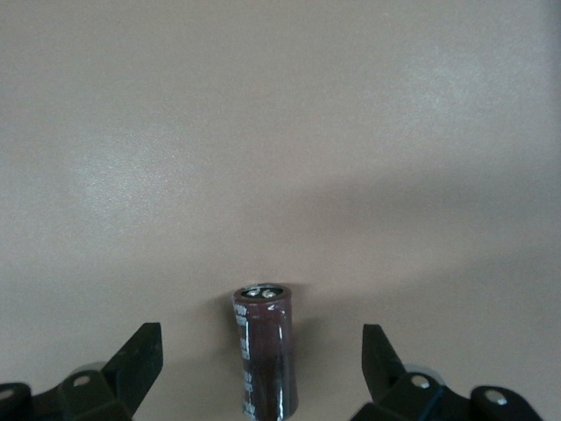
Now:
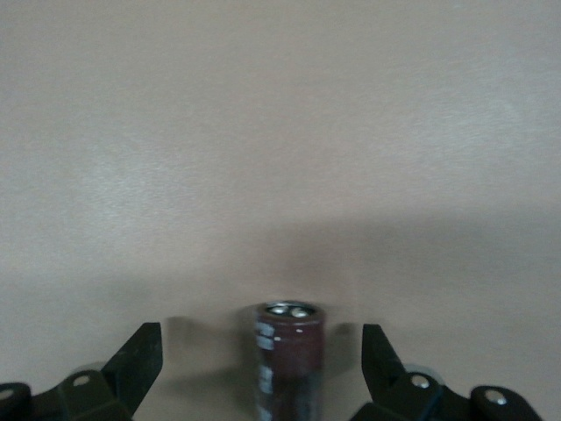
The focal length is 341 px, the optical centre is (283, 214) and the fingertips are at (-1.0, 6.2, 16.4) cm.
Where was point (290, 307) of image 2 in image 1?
[262, 289]
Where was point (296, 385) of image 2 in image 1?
[273, 365]
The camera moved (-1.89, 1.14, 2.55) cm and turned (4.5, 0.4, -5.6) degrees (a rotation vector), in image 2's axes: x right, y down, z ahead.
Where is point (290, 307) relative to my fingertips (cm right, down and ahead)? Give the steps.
Same point in image 1: (262, 289)
Lens distortion: small
With the camera's turn undone = (262, 289) rotated by (-4.5, -0.4, 5.6) degrees = (250, 315)
Parallax in x = 250 − 290 = -40 px
Pixels from centre = 250 − 283 = -33 px
Depth = (focal length × move right − pixels from centre × move ahead) ÷ parallax = (341 × (-1.89) − (-33) × 2.55) ÷ (-40) = (-644.49 − (-84.15)) ÷ (-40) = -560.34 ÷ (-40) = 14.0 cm
Right of the camera = (x − centre x) × depth ÷ focal length = (290 − 283) × 14.0 ÷ 341 = 0.3 cm
Down from the camera = (y − centre y) × depth ÷ focal length = (307 − 214) × 14.0 ÷ 341 = 3.8 cm
From the fingertips = (right, down, depth) − fingertips = (0.3, 3.8, 14.0) − (-1.0, 6.2, 16.4) = (1.3, -2.4, -2.4) cm
Would the fingertips close on that exact spot? no
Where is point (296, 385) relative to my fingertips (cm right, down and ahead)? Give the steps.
Same point in image 1: (273, 365)
Lens distortion: small
With the camera's turn undone = (273, 365) rotated by (-4.5, -0.4, 5.6) degrees = (254, 396)
Parallax in x = 254 − 296 = -42 px
Pixels from centre = 254 − 283 = -29 px
Depth = (focal length × move right − pixels from centre × move ahead) ÷ parallax = (341 × (-1.89) − (-29) × 2.55) ÷ (-42) = (-644.49 − (-73.95)) ÷ (-42) = -570.54 ÷ (-42) = 13.6 cm
Right of the camera = (x − centre x) × depth ÷ focal length = (296 − 283) × 13.6 ÷ 341 = 0.5 cm
Down from the camera = (y − centre y) × depth ÷ focal length = (385 − 214) × 13.6 ÷ 341 = 6.8 cm
From the fingertips = (right, down, depth) − fingertips = (0.5, 6.8, 13.6) − (-1.0, 6.2, 16.4) = (1.5, 0.6, -2.8) cm
Would the fingertips close on that exact spot? maybe
